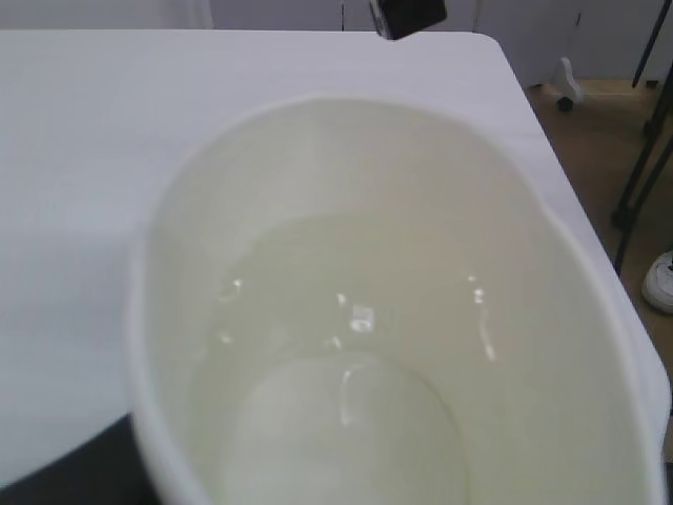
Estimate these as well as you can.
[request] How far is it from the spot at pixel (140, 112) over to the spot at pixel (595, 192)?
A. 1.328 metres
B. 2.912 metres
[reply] A. 1.328 metres
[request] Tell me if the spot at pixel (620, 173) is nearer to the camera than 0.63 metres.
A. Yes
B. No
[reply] B. No
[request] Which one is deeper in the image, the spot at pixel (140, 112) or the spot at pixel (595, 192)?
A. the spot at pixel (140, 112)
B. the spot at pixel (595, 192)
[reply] B. the spot at pixel (595, 192)
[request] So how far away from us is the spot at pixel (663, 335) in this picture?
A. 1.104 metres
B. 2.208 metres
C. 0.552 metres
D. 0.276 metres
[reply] A. 1.104 metres
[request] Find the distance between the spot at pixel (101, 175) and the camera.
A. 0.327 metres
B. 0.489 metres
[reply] A. 0.327 metres
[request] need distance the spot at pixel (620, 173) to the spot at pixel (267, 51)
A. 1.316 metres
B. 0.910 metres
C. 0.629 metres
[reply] A. 1.316 metres
